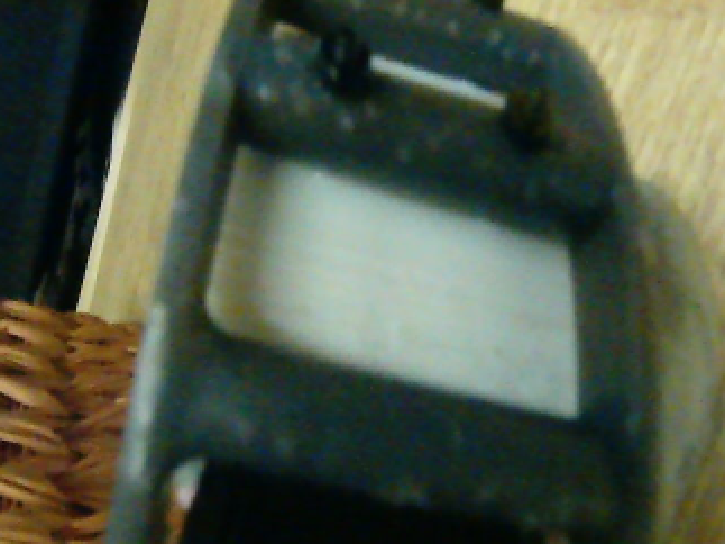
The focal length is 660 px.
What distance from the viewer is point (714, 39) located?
0.076 meters

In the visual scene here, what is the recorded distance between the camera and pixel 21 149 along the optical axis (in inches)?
21.10

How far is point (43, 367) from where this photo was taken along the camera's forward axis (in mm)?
232

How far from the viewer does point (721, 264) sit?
73 millimetres

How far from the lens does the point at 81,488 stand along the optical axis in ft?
0.616

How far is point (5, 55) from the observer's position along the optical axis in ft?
1.683

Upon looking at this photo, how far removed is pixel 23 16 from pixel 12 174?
0.462ft

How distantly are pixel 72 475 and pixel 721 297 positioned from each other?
0.609 feet

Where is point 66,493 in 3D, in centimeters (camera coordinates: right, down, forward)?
(-8.8, 6.5, 18.3)

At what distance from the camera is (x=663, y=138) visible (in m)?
0.081

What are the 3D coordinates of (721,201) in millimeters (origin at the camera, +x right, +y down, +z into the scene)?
(41, -8, 73)

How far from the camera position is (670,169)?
80 millimetres

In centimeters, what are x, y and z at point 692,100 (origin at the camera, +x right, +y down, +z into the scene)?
(4.1, -2.1, 7.8)

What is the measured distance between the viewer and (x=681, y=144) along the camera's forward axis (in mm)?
78
